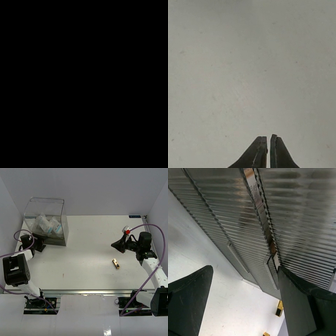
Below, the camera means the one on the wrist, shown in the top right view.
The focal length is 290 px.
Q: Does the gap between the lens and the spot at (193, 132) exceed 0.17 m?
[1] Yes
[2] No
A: [1] Yes
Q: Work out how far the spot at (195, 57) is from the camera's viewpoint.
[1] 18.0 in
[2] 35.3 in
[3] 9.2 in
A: [1] 18.0 in
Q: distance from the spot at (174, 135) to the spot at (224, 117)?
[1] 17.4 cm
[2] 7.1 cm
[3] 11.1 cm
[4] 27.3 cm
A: [2] 7.1 cm
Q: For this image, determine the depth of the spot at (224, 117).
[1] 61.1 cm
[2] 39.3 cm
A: [2] 39.3 cm
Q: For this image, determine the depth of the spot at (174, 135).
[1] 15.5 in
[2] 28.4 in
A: [1] 15.5 in
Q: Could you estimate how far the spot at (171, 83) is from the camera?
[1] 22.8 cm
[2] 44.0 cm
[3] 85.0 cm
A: [2] 44.0 cm
